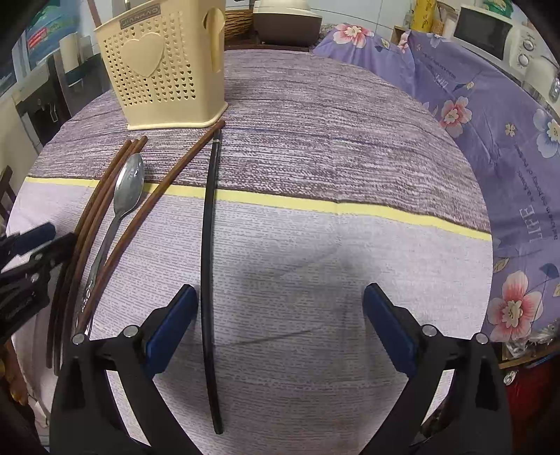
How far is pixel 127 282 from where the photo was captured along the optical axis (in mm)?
113

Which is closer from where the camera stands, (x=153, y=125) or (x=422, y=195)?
(x=422, y=195)

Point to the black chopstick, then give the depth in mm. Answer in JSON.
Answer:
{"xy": [207, 245], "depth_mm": 130}

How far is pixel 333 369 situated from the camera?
9.3 centimetres

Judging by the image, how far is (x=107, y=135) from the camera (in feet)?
0.680

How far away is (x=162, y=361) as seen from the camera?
0.063 metres

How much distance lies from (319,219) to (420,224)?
0.280 feet

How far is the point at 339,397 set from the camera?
8.4 cm

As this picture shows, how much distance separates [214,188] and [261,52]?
493mm

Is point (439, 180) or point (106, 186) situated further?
point (439, 180)

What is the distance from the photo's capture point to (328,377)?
91 millimetres

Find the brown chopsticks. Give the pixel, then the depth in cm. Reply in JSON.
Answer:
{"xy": [102, 210], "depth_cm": 13.8}

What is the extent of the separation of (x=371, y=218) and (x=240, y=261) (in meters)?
0.096

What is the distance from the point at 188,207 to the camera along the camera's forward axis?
5.82 inches

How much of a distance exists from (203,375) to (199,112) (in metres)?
0.228

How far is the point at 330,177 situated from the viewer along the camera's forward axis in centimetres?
17.0

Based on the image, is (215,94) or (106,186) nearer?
(106,186)

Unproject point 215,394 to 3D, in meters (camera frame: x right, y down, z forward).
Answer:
(-0.034, 0.088, 0.083)

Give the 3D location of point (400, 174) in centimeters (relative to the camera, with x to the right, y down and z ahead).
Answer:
(11.3, -4.8, 17.6)

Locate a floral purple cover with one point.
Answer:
[490,123]
